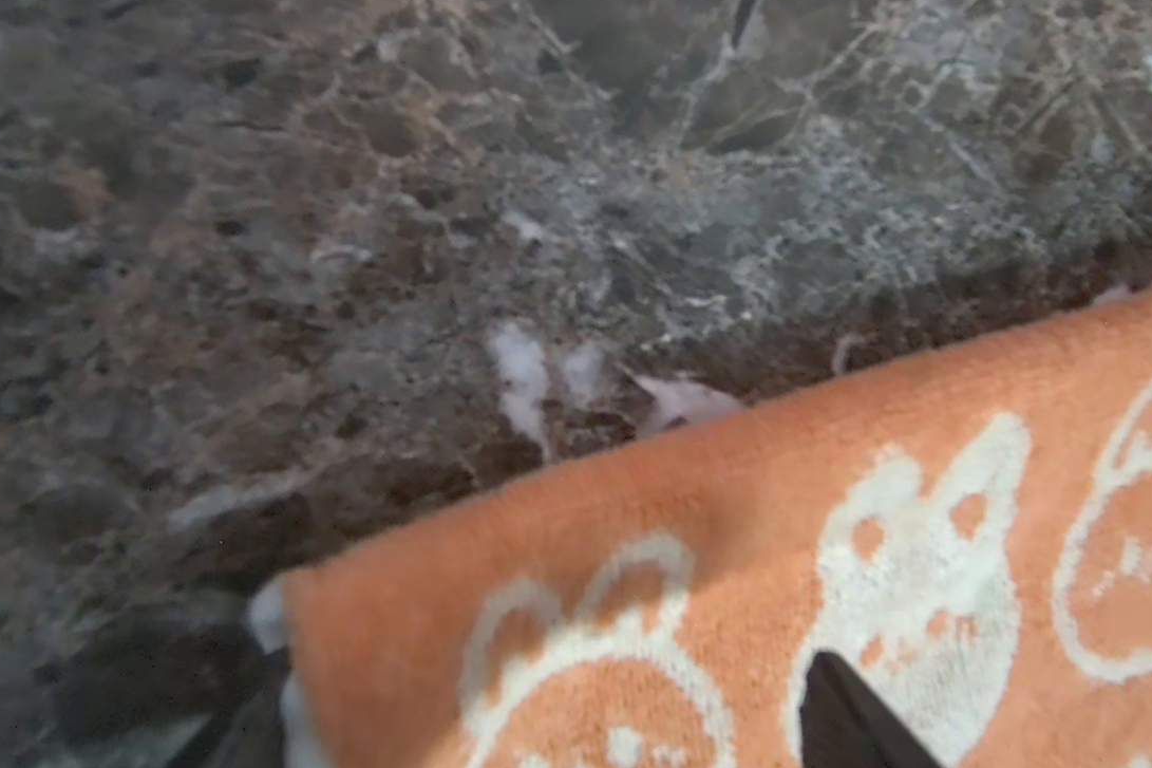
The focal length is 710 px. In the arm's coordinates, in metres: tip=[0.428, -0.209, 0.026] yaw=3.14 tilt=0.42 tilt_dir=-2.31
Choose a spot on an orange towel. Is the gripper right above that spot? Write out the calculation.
Orange towel: at (1119, 528)
Where the gripper would land: (528, 667)
Gap right in the image ≈ 0.115 m
Gap up in the image ≈ 0.002 m
Image right, in the arm's axes = (cos(yaw), sin(yaw)) = (cos(3.14), sin(3.14)) = (-1.000, 0.002)
Image up, in the arm's axes = (-sin(yaw), cos(yaw)) = (-0.002, -1.000)
Move = gap right * image right + gap up * image up = 0.115 * (-1.000, 0.002) + 0.002 * (-0.002, -1.000) = (-0.115, -0.002) m
Goal = tip + move = (0.428, -0.209) + (-0.115, -0.002) = (0.313, -0.211) m
Distance to move = sqrt((-0.115)^2 + (-0.002)^2) = 0.115 m
Lined up (within 0.02 m)? 0.115 >= 0.02, so no
